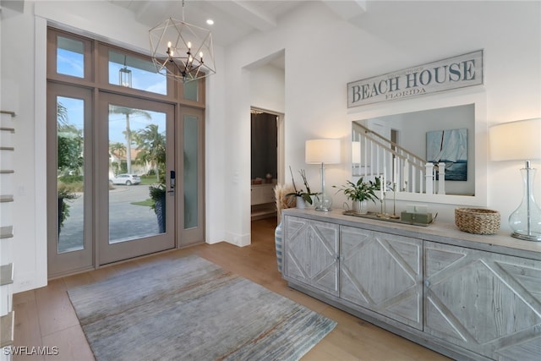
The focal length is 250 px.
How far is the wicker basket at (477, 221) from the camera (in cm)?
175.6
